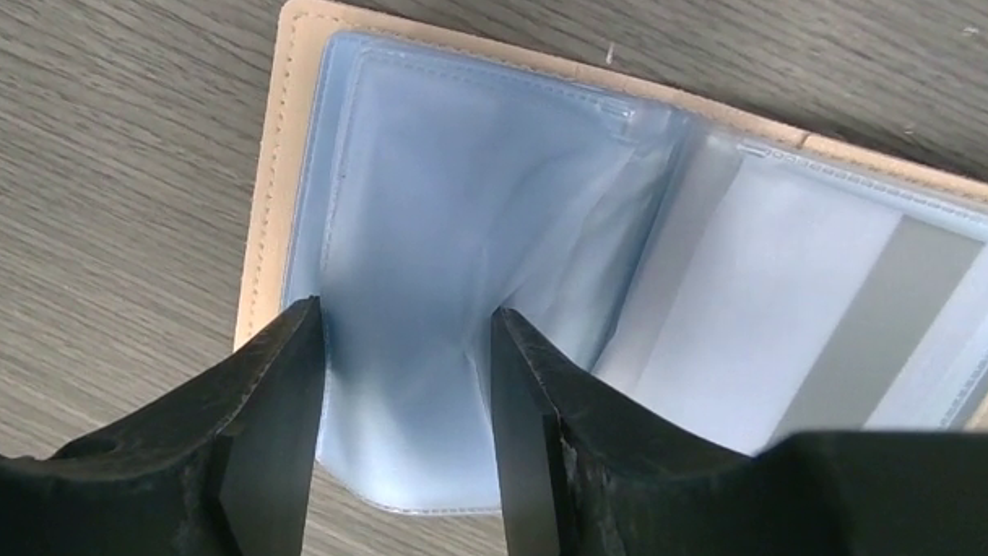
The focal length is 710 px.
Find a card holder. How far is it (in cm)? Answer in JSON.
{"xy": [777, 290], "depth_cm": 13.9}
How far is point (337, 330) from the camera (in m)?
0.158
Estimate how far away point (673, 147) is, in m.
0.134
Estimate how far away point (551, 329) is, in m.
0.150
